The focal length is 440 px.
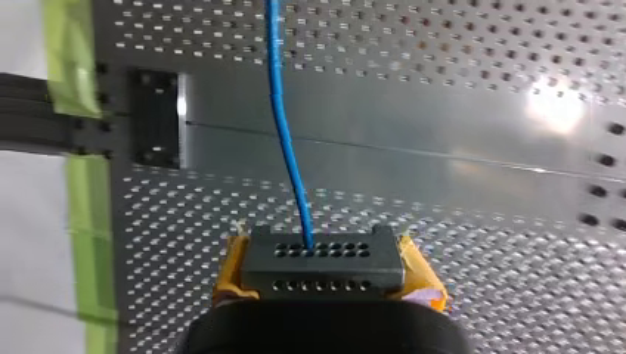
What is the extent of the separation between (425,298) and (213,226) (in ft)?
1.330

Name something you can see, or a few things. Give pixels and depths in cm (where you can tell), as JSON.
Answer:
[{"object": "black connector block", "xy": [322, 261], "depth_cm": 11.0}, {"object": "blue cable", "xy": [285, 133]}]

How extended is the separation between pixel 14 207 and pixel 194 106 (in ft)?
0.841

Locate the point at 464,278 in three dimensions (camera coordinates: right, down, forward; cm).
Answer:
(15.8, 9.4, 47.1)

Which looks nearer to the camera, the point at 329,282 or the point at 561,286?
the point at 329,282

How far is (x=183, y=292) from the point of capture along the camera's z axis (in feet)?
1.706

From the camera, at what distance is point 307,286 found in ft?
0.352

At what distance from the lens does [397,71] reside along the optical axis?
0.418 metres

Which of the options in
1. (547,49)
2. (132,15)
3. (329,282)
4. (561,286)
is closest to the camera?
(329,282)

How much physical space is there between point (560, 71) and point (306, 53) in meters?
0.231

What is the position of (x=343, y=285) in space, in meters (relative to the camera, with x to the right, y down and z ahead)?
(0.007, 0.023, 0.107)

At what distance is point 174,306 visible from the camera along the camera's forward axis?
0.526 m

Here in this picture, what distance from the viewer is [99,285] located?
531 mm

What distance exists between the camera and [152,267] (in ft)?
1.688

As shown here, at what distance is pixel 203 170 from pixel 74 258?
199 mm

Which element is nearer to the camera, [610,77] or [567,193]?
[610,77]

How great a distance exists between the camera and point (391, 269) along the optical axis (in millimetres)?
107

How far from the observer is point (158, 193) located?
1.595 feet
